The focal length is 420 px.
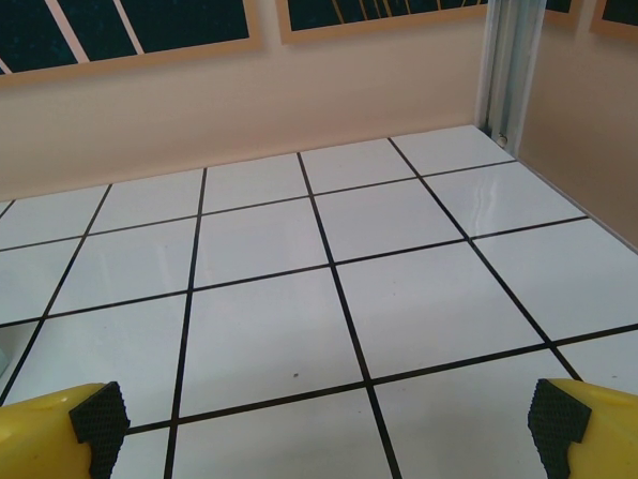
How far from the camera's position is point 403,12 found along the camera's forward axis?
0.436 meters

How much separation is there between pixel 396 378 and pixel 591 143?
31.0 cm

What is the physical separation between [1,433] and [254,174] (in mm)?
371

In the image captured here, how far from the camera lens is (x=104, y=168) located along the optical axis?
1.530ft

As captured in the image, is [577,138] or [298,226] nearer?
[298,226]

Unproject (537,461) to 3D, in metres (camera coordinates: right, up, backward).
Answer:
(0.093, -0.094, -0.176)

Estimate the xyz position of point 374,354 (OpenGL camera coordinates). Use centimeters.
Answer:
(3.0, -6.3, -23.0)

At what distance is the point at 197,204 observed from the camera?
389 millimetres

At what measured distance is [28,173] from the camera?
0.457 m

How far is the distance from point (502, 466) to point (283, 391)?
0.106 meters

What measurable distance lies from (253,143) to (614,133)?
34.7 cm

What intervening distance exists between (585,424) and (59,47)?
492 mm

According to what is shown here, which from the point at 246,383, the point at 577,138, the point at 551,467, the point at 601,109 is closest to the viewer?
the point at 551,467

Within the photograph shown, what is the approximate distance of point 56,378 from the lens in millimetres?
238

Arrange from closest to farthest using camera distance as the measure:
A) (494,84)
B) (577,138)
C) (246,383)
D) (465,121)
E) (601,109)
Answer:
(246,383)
(601,109)
(577,138)
(494,84)
(465,121)

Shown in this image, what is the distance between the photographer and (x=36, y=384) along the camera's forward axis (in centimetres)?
23.7

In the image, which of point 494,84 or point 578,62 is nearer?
point 578,62

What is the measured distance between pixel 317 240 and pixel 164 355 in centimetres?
13.6

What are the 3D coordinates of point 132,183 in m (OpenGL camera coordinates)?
(-0.194, 0.058, -0.437)

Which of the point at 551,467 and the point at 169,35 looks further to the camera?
the point at 169,35

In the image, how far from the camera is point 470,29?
17.93 inches

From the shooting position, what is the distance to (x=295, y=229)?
0.338 metres

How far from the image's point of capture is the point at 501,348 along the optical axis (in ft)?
0.736
